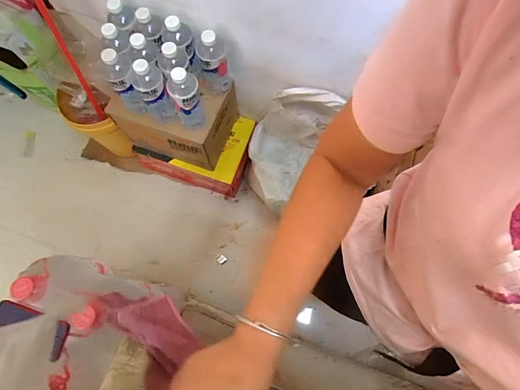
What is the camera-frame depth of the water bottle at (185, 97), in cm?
92.3
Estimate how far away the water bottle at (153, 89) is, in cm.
91.2
